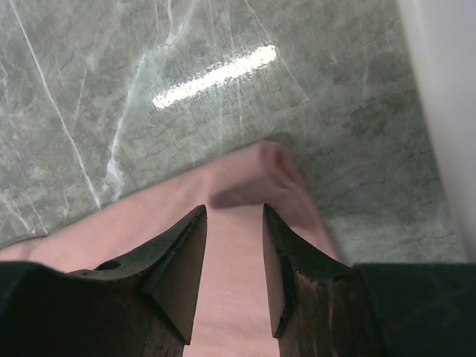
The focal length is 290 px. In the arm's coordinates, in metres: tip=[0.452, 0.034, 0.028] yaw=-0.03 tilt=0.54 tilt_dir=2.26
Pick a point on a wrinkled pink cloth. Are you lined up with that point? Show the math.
Wrinkled pink cloth: pixel (256, 175)
Where the gripper would land: (240, 204)
Error right in the image: about 0.009 m
Error up in the image: about 0.021 m
Image right, in the arm's axes = (cos(yaw), sin(yaw)) = (cos(-0.03), sin(-0.03)) = (1.000, -0.030)
Image up, in the arm's axes = (-sin(yaw), cos(yaw)) = (0.030, 1.000)
Move = error right * image right + error up * image up = 0.009 * (1.000, -0.030) + 0.021 * (0.030, 1.000) = (0.010, 0.021) m
New position = tip + move = (0.452, 0.034) + (0.010, 0.021) = (0.462, 0.055) m
Distance to move = sqrt(0.010^2 + 0.021^2) = 0.023 m
Lined up (within 0.02 m)? 0.023 >= 0.02, so no
